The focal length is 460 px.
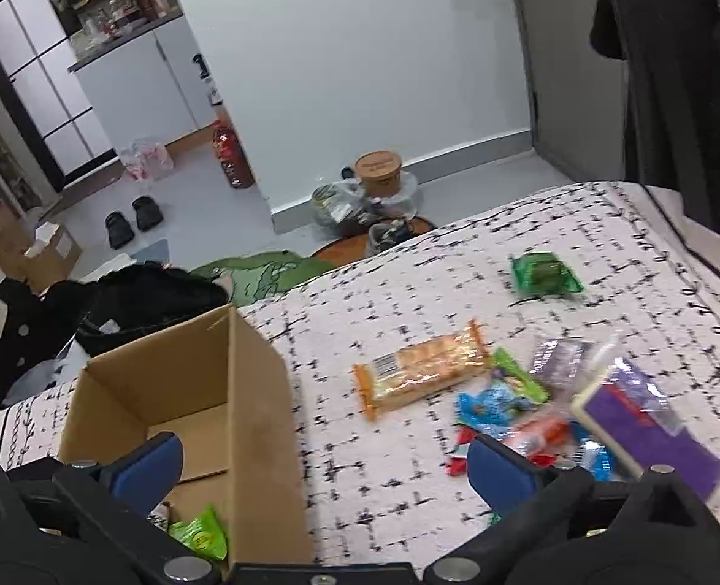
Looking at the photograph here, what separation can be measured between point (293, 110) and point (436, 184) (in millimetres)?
505

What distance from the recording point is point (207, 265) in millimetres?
1420

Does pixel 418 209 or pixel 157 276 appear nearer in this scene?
pixel 157 276

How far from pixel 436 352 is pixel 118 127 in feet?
8.134

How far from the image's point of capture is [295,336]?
1.371 ft

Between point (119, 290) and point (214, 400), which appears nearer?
point (214, 400)

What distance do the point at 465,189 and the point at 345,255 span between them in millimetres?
448

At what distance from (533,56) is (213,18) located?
0.938 m

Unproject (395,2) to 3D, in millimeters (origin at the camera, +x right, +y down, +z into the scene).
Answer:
(114, -815, 1100)

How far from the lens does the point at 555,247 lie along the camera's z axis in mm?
401

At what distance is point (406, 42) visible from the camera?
1182mm

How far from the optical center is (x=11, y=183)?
2.336 m

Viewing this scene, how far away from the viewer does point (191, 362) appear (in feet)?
1.135

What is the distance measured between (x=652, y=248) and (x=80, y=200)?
2.905 metres

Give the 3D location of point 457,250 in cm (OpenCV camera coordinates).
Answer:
(9.5, -4.1, 43.8)

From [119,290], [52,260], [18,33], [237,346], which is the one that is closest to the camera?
[237,346]

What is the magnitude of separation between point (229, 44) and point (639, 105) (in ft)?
3.462

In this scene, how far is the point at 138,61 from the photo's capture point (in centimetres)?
196.8

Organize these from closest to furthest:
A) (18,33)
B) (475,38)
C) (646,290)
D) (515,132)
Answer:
(646,290) → (475,38) → (515,132) → (18,33)

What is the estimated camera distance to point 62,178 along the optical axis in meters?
2.659

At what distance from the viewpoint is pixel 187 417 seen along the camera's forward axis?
380 millimetres

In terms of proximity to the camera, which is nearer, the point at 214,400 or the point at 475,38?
the point at 214,400

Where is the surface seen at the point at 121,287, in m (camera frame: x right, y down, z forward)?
(-0.602, -0.020, 1.051)
